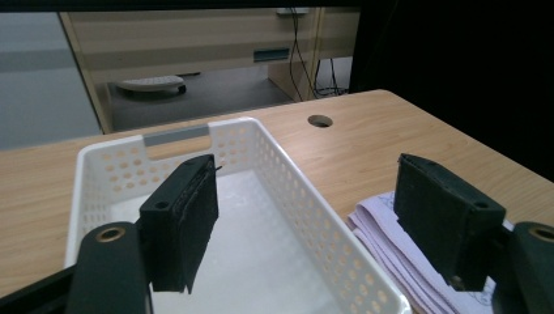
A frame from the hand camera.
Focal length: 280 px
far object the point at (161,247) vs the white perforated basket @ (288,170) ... The white perforated basket @ (288,170).
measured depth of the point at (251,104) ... 1.832 metres.
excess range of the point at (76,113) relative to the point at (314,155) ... 0.776 metres.
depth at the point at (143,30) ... 1.212 metres.
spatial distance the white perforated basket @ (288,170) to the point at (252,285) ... 0.123 metres.
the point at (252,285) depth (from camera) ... 0.278 metres.
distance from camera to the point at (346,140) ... 0.505 metres.
